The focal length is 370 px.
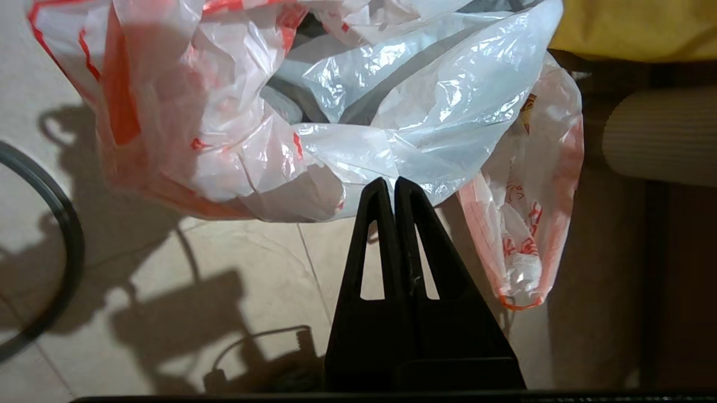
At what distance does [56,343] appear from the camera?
1.324 feet

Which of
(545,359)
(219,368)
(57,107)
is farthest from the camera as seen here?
(545,359)

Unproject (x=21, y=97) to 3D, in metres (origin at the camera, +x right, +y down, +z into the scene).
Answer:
(-0.327, -0.104, 0.355)

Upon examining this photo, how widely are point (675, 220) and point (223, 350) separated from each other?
0.996 m

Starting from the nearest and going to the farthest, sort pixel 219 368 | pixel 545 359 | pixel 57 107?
pixel 57 107 < pixel 219 368 < pixel 545 359

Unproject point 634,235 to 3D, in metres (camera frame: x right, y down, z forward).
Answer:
(0.684, 0.076, 0.883)

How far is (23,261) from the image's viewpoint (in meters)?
0.378

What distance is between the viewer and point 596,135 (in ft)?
2.022

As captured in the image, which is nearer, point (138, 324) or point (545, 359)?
point (138, 324)

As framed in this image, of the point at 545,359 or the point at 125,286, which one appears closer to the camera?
the point at 125,286

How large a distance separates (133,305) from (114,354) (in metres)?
0.064

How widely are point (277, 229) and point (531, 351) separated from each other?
0.662 metres

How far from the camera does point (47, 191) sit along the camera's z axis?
37.0cm

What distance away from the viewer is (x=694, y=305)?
0.846 m

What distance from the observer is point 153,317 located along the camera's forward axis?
44.1 cm

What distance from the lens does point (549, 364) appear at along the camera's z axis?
83.8 centimetres

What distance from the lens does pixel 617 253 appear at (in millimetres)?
874

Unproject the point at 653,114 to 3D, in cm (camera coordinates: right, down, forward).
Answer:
(45.6, -13.8, 55.0)

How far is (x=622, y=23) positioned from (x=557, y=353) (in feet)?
2.290

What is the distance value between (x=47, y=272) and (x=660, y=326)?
126.0 centimetres

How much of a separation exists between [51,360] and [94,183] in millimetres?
206

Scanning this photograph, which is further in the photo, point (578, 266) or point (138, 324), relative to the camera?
point (578, 266)

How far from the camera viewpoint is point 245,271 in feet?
1.579
